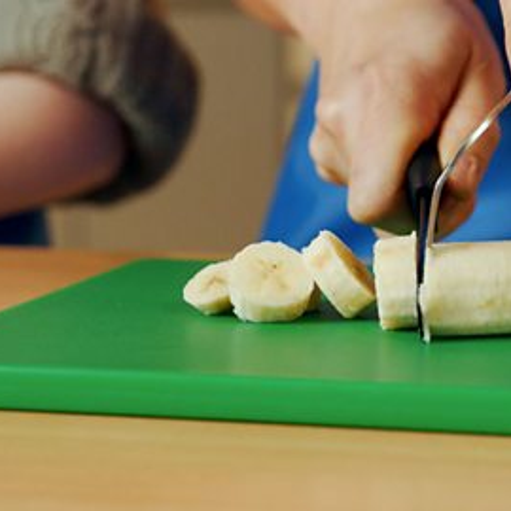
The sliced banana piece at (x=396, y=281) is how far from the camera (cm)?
74.0
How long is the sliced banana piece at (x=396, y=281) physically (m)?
0.031
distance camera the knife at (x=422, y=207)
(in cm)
77.7
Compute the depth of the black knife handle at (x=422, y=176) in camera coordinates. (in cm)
80.1
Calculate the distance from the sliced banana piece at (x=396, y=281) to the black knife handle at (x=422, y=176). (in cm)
7.3
